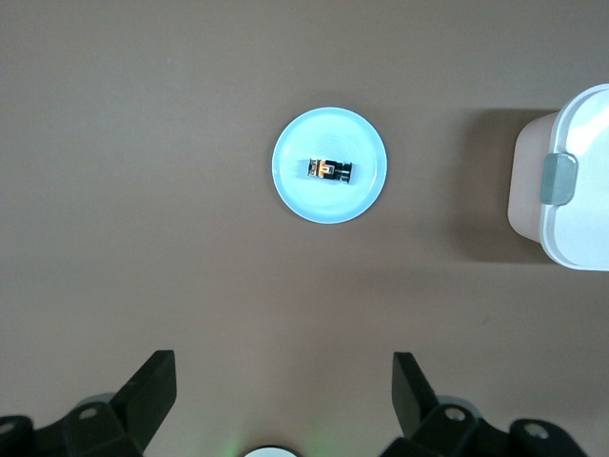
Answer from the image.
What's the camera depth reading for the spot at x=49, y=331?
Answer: Roughly 66.2 centimeters from the viewpoint.
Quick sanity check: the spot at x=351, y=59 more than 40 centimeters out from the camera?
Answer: Yes
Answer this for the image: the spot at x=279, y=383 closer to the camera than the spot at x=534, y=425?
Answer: No
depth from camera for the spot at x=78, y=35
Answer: 57.9 centimeters from the camera.
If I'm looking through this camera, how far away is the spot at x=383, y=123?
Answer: That's 60.6 centimeters.
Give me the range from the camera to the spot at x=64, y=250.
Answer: 63.7 centimeters, roughly.
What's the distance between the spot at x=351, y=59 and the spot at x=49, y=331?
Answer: Best guess: 70.9 centimeters.
